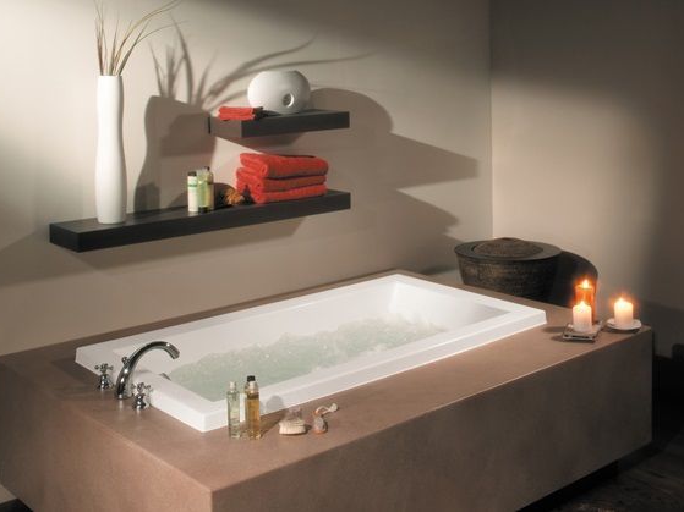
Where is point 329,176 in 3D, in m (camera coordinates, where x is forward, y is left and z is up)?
(4.19, 0.05, 0.33)

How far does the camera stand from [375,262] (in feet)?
14.5

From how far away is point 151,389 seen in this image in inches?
113

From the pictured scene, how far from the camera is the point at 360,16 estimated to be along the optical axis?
4.20 meters

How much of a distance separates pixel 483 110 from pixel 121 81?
6.64 ft

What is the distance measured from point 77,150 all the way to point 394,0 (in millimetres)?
1616

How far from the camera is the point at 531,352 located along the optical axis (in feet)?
10.8

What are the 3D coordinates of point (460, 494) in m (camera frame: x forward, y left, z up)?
(2.92, -0.34, -0.68)

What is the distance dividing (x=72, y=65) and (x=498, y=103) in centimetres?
217

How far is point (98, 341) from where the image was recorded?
11.3 feet

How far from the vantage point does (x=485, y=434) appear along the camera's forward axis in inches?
117

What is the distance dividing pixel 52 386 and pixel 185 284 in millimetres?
828

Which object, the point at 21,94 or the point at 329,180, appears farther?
the point at 329,180

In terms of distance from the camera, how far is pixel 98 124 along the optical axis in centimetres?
338

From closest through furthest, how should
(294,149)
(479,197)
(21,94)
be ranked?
1. (21,94)
2. (294,149)
3. (479,197)

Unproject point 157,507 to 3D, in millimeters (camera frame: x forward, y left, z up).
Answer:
(2547, 459, -627)

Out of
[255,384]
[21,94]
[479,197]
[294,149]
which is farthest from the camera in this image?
[479,197]

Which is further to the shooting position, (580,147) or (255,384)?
(580,147)

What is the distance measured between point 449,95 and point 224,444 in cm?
248

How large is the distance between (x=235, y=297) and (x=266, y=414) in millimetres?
1195

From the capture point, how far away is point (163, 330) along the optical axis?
350 centimetres

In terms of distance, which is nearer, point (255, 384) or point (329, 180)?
point (255, 384)

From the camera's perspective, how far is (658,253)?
13.7 ft
